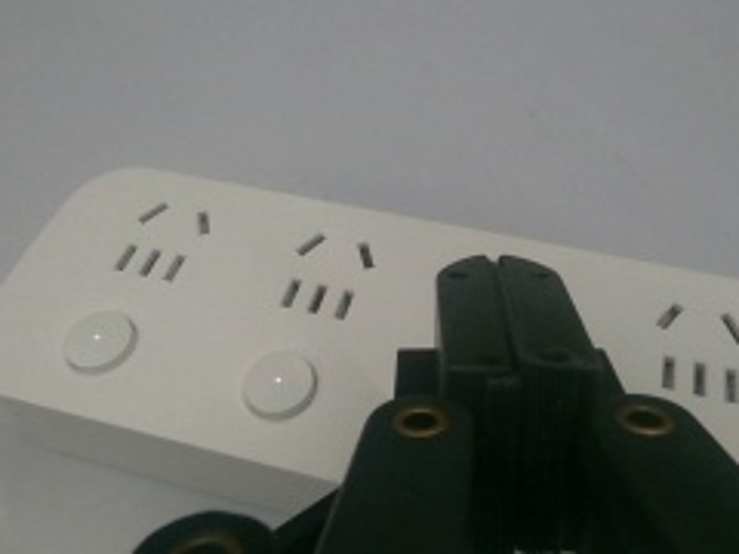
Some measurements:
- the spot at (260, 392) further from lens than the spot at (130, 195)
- no
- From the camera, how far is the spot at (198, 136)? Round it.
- I'd say 24 cm.
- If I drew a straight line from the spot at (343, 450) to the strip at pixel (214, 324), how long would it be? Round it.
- Straight line: 4 cm.
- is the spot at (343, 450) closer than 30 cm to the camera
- yes
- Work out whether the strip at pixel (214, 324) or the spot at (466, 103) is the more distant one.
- The spot at (466, 103) is more distant.
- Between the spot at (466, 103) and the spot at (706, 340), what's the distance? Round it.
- Roughly 13 cm.
